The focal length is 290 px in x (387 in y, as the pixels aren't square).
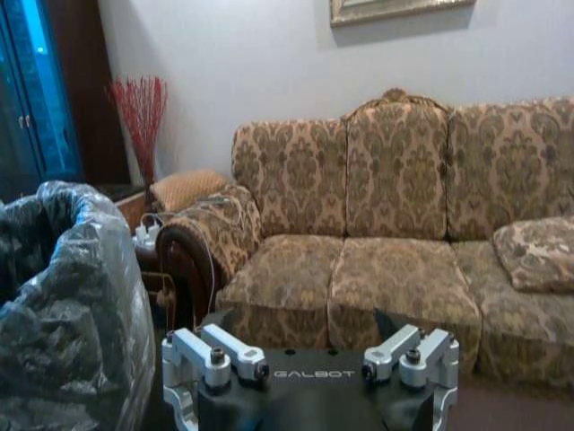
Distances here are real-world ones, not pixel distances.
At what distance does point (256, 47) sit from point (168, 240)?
1.186 meters

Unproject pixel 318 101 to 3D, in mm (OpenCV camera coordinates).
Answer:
(196, -592, 1962)

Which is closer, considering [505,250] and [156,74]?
[505,250]

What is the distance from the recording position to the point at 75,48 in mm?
2062

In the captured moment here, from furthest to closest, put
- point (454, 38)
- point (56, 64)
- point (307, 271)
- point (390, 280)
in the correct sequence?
1. point (56, 64)
2. point (454, 38)
3. point (307, 271)
4. point (390, 280)

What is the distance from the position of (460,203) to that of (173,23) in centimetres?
210.9

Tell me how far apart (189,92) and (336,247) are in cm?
144.9

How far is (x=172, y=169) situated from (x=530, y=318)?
7.701 ft

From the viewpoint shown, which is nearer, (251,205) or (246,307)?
(246,307)

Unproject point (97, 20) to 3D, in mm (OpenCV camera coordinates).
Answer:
(-1464, -1135, 2210)

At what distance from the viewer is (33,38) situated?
79.39 inches

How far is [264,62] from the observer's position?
200.9 centimetres

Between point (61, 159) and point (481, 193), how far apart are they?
9.195 ft

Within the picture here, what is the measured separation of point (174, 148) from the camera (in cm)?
235.4

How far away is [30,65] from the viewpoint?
2068 millimetres

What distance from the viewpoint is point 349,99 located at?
190.5 centimetres

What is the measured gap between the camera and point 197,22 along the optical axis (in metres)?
2.080

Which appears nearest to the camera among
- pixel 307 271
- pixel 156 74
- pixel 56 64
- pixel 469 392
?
pixel 469 392

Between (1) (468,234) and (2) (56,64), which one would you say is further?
(2) (56,64)

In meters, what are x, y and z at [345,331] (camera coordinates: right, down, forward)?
(0.227, 0.340, 1.179)

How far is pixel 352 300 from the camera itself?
116.9cm

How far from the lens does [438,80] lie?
1740 millimetres

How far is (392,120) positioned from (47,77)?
235.2 cm
